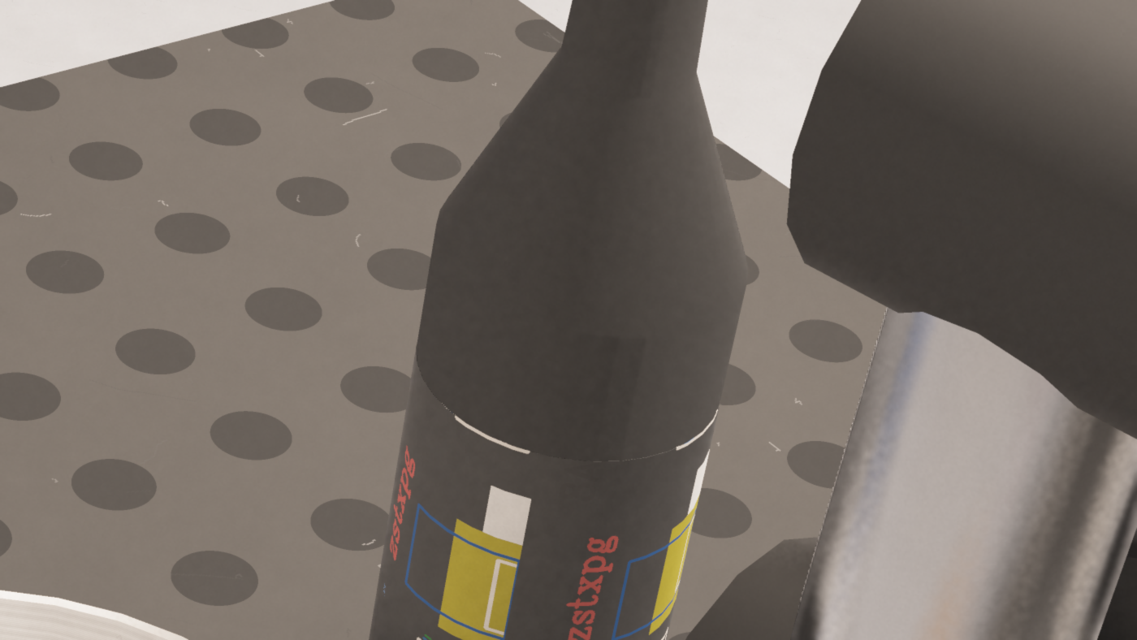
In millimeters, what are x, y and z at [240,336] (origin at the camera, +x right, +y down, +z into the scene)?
(-106, 5, 1052)

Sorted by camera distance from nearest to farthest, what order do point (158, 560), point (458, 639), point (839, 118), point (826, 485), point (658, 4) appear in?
point (839, 118), point (658, 4), point (458, 639), point (158, 560), point (826, 485)

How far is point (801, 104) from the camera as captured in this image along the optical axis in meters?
2.790

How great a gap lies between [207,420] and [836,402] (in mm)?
212

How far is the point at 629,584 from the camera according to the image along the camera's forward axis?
2.610 ft

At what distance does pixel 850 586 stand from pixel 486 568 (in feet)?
0.713

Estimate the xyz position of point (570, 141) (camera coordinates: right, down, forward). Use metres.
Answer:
(0.000, -0.041, 0.741)

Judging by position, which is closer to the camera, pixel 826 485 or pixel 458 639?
pixel 458 639

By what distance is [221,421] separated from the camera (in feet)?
3.320

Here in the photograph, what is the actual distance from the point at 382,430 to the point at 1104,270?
523mm

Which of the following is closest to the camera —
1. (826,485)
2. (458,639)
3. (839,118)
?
(839,118)

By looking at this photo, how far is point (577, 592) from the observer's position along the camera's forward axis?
79.0 centimetres

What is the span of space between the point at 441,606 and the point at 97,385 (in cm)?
25.1

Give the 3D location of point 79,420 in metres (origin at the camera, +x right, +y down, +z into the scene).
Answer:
(-0.151, 0.031, 1.001)

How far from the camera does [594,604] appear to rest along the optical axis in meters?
0.794

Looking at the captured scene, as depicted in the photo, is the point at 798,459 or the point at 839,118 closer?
the point at 839,118

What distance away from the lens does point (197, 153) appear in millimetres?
1142

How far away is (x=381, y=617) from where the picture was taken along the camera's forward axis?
828mm

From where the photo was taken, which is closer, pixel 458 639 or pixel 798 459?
pixel 458 639

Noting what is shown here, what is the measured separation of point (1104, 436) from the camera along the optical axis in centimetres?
55.4

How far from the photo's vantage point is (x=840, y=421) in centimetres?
106.6

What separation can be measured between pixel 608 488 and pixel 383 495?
0.757 ft

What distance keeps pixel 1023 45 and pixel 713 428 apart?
27.7cm
